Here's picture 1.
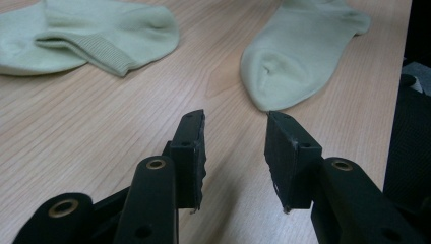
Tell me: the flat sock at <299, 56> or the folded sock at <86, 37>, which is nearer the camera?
folded sock
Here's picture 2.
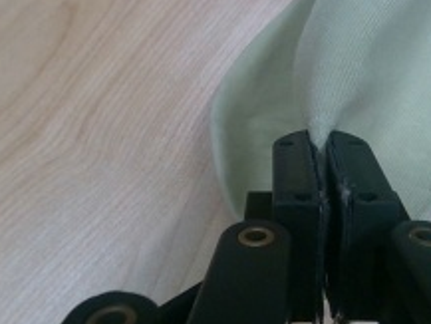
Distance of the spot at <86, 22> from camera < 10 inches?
Yes.
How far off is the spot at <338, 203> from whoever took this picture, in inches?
3.3
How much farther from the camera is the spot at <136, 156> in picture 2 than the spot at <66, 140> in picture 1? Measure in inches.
1.8
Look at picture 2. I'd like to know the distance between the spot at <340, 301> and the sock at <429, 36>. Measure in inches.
4.6
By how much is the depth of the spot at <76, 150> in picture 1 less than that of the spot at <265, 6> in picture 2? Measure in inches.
2.4
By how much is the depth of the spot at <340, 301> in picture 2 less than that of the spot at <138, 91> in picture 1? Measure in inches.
2.8
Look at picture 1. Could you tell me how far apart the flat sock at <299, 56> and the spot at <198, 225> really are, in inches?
6.1
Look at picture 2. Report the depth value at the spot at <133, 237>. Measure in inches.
6.5
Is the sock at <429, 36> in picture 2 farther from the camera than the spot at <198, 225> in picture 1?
Yes.
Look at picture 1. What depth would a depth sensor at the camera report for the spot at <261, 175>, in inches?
5.1
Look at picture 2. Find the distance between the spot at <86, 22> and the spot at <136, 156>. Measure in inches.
2.6
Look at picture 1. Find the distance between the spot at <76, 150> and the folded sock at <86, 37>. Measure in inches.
3.5
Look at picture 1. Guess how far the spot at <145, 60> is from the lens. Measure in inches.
6.6
